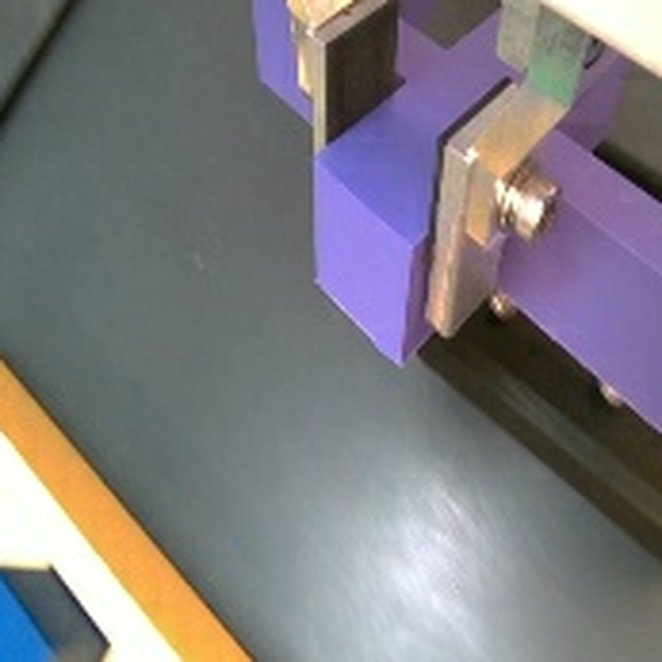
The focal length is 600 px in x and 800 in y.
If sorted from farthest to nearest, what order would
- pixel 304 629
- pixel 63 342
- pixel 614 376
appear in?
pixel 63 342, pixel 304 629, pixel 614 376

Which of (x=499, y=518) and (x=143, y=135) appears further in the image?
(x=143, y=135)

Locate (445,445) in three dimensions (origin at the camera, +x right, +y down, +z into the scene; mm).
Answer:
(49, 36, 251)

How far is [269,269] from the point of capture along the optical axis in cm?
29.5

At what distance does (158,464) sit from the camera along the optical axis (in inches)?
11.33

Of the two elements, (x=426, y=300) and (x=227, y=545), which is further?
(x=227, y=545)

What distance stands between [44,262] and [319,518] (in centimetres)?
19.3

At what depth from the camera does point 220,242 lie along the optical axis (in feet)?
1.005

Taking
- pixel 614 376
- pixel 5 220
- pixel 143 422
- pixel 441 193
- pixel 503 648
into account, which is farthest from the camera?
pixel 5 220

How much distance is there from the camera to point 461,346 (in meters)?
0.208

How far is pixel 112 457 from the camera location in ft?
0.971

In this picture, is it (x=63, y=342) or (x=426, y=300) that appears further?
(x=63, y=342)

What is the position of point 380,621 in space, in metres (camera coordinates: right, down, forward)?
(0.021, 0.090, 0.242)

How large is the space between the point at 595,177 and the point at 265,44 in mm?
115

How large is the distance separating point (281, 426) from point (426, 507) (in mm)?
72

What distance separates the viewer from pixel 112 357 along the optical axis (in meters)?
0.309

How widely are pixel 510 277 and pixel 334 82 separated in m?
0.062

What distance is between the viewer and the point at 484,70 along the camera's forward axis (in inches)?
6.58

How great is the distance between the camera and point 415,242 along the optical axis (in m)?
0.134

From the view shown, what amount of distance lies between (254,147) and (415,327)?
0.612 feet

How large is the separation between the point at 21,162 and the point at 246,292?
164 millimetres

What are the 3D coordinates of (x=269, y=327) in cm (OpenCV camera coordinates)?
(-2.9, -0.1, 28.7)

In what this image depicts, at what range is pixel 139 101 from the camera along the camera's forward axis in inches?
13.52
